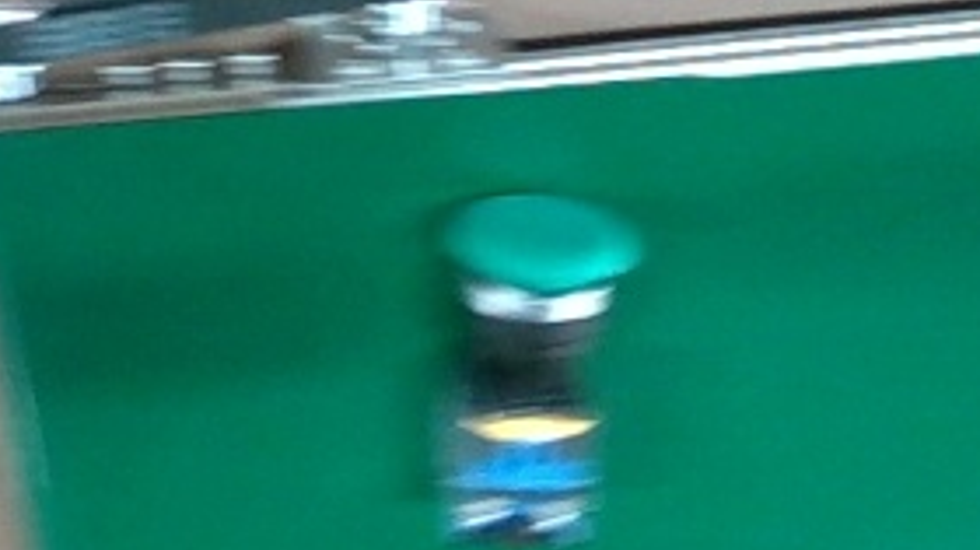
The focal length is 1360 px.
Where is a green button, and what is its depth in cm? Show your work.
Position in the image: (551, 246)
Edge pixels: (442, 243), (638, 243)
Apparent size = 638 - 442 = 196 px
Real size ≈ 4.6 cm
Distance from the camera = focal length * real size / apparent size = 1360 * 4.6 / 196 = 31.9 cm
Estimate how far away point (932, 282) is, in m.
0.33
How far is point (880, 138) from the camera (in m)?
0.32
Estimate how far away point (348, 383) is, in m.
0.34
